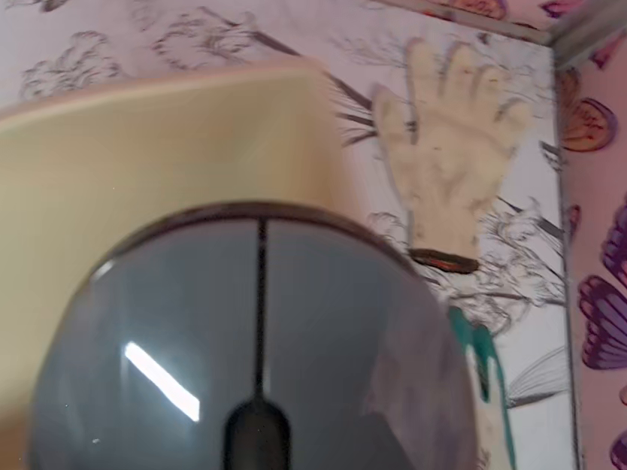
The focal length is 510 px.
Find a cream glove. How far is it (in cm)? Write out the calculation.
Pixel: (449, 161)
Edge pixels: (376, 128), (505, 176)
Span in pixels = √((505 − 376)² + (176 − 128)²) = 138 px
Physical span ≈ 13.5 cm
Distance from the camera = focal length × physical span ÷ span in pixels = 510 × 13.5 ÷ 138 = 49.9 cm
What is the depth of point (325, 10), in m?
0.502
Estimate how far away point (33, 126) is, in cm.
13.7
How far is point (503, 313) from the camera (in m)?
0.468
